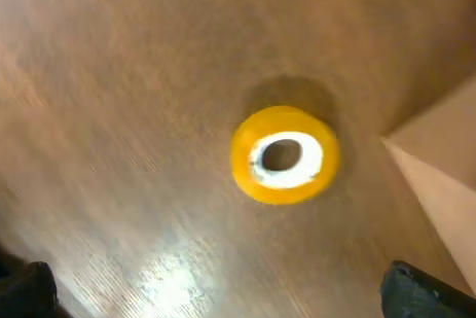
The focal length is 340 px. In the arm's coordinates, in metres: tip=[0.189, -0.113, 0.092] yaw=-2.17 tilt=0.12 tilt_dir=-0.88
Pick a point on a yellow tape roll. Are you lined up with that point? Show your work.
Yellow tape roll: pixel (281, 122)
Going straight down, the gripper lands at: (214, 155)
Gap right in the picture ≈ 0.035 m
Gap up in the picture ≈ 0.025 m
Picture right, in the arm's axes = (cos(yaw), sin(yaw)) = (cos(-2.17), sin(-2.17)) = (-0.564, -0.826)
Picture up, in the arm's axes = (-sin(yaw), cos(yaw)) = (0.826, -0.564)
Move = gap right * picture right + gap up * picture up = 0.035 * (-0.564, -0.826) + 0.025 * (0.826, -0.564) = (0.001, -0.043) m
New position = tip + move = (0.189, -0.113) + (0.001, -0.043) = (0.190, -0.156) m
Distance to move = sqrt(0.001^2 + (-0.043)^2) = 0.043 m
Lined up (within 0.02 m)? 0.043 >= 0.02, so no
